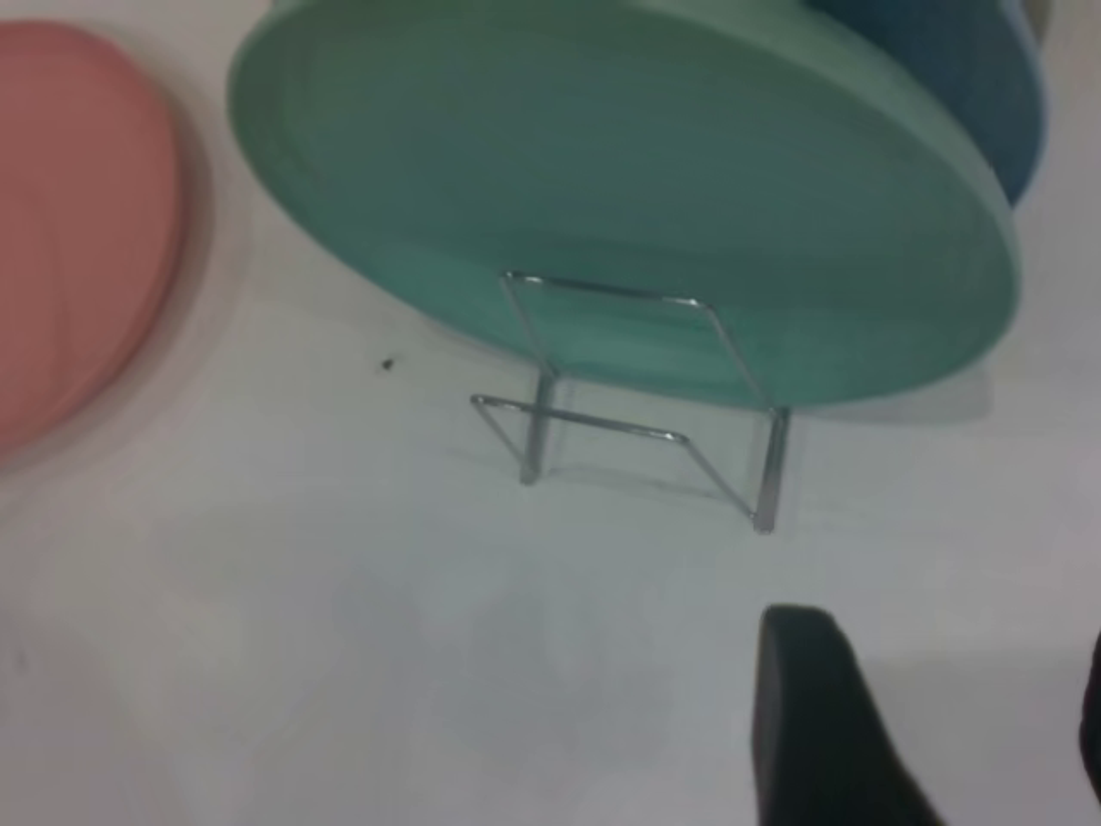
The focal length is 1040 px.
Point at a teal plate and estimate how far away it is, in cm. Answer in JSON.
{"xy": [728, 154], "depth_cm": 23.4}
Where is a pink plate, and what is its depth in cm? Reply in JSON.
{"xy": [90, 150], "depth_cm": 45.2}
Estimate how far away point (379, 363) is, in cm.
40.1
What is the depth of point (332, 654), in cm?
37.6
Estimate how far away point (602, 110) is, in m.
0.23
